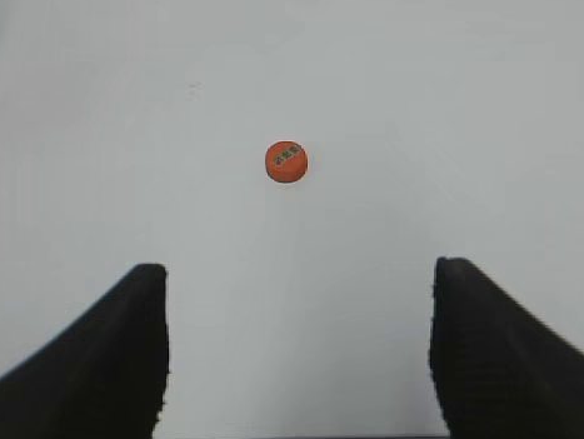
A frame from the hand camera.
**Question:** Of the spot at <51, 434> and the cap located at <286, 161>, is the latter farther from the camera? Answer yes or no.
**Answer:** yes

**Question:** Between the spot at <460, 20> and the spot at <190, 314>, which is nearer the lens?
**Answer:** the spot at <190, 314>

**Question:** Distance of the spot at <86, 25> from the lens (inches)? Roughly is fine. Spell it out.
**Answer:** twenty inches

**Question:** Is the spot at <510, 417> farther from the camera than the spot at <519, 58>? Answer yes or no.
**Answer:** no

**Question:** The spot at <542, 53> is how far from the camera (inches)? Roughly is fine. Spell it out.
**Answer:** eighteen inches

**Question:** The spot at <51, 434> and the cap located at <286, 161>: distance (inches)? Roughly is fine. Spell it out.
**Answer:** thirteen inches

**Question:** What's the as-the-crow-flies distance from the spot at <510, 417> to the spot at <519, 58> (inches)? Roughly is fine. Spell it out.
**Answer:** seventeen inches

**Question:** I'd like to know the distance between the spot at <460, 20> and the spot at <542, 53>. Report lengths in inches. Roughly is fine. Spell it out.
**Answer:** three inches

